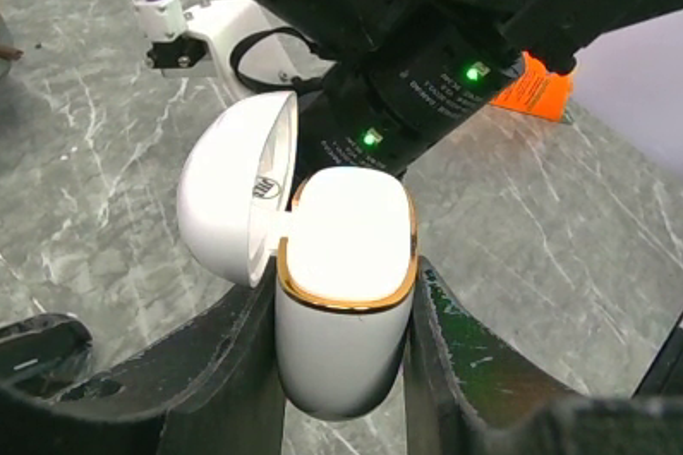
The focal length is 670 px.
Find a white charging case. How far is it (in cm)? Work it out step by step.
Position in the image: (344, 251)
Edge pixels: (226, 112), (397, 369)
Size in the image = √((397 - 226)² + (369 - 112)²) = 309 px
Actual size ≈ 5.9 cm
Distance = focal length · actual size / size in the image = 670 · 5.9 / 309 = 12.8 cm
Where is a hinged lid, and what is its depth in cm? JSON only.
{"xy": [237, 174], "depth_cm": 12.0}
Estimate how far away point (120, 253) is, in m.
0.392
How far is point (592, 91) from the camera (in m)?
0.798
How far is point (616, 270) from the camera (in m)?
0.563
